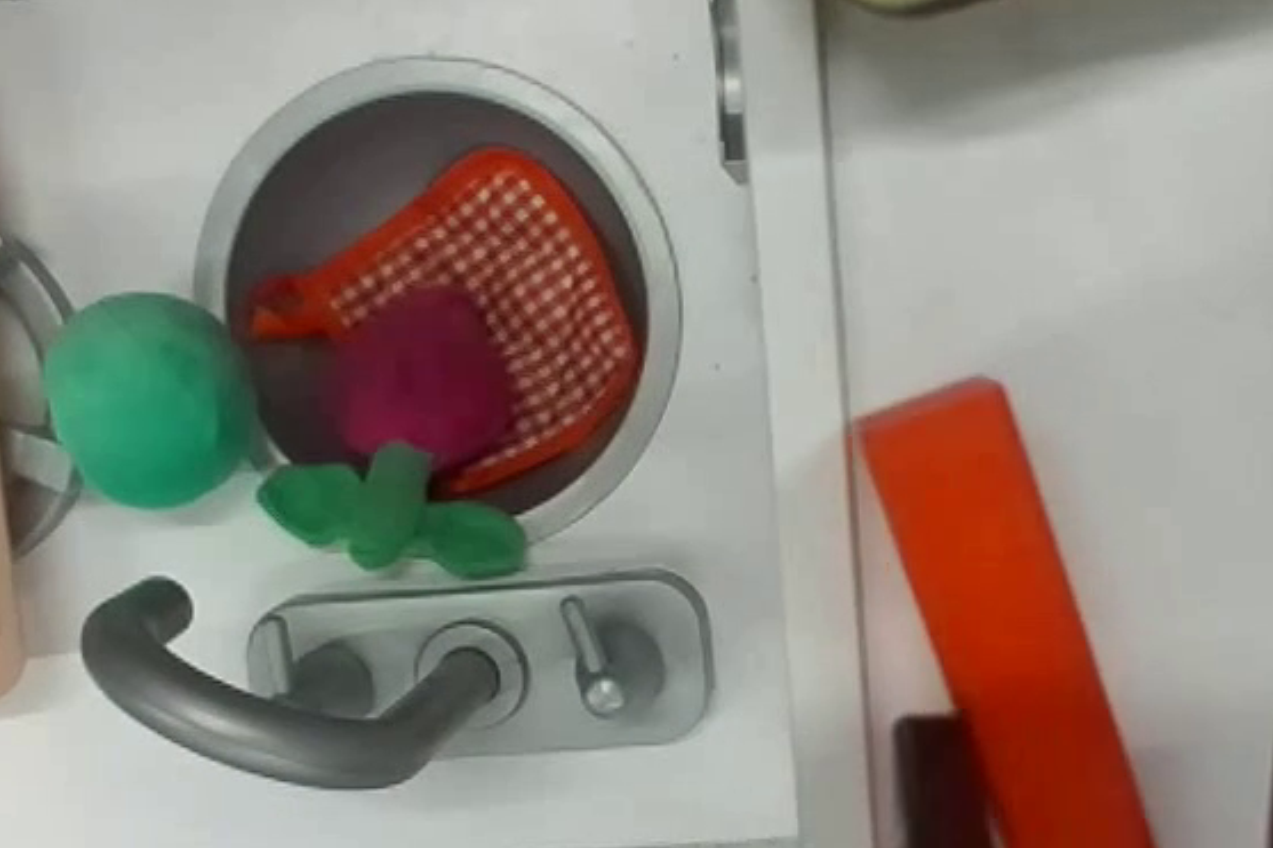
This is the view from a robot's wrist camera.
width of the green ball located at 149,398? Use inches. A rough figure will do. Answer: 2
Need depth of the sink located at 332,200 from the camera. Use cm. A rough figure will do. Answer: 58
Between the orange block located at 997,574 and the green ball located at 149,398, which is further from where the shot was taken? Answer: green ball
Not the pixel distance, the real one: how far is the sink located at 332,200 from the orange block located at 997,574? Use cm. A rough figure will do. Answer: 46
